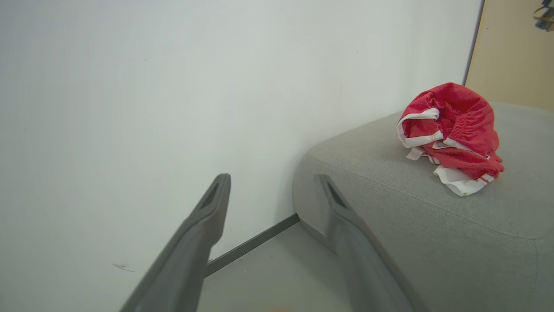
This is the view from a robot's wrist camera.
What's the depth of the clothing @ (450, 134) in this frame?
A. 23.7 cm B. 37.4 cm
B. 37.4 cm
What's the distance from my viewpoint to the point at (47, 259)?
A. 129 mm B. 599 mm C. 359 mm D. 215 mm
C. 359 mm
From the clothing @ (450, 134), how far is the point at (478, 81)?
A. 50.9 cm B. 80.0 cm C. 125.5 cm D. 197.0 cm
C. 125.5 cm
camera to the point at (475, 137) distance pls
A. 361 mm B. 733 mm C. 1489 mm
A. 361 mm
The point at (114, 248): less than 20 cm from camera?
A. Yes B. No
B. No
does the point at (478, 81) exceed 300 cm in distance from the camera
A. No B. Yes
A. No
